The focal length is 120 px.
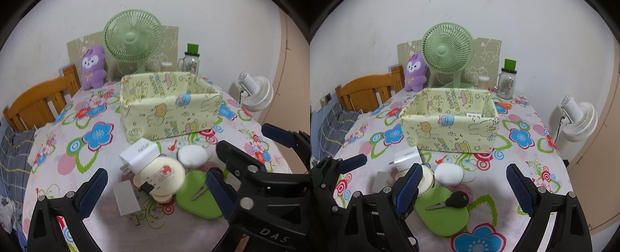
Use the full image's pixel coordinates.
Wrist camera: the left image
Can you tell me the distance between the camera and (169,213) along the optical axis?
14.8 cm

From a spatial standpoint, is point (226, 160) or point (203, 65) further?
point (203, 65)

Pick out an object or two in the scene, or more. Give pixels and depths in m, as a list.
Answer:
- large white charger (139, 154): 0.191 m
- round cream tin (161, 174): 0.181 m
- yellow fabric box (168, 108): 0.193 m
- small white charger (126, 200): 0.131 m

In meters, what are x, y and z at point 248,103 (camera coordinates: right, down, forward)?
(0.608, -0.211, 0.596)

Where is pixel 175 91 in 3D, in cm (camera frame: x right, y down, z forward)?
(5.7, -13.0, 33.2)

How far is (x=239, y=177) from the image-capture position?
0.210 ft

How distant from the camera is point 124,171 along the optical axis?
0.199 meters

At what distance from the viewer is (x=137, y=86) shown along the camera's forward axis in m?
0.300

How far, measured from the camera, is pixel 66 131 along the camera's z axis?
27.5cm

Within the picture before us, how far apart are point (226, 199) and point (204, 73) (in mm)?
762

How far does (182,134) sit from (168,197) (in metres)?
0.146

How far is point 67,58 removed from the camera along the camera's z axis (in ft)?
1.338

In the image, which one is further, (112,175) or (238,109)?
(238,109)

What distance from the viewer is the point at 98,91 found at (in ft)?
1.494

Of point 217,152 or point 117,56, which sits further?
point 117,56

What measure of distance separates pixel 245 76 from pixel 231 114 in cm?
45.9

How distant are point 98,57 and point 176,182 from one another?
58.0cm

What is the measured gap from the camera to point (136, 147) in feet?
0.672
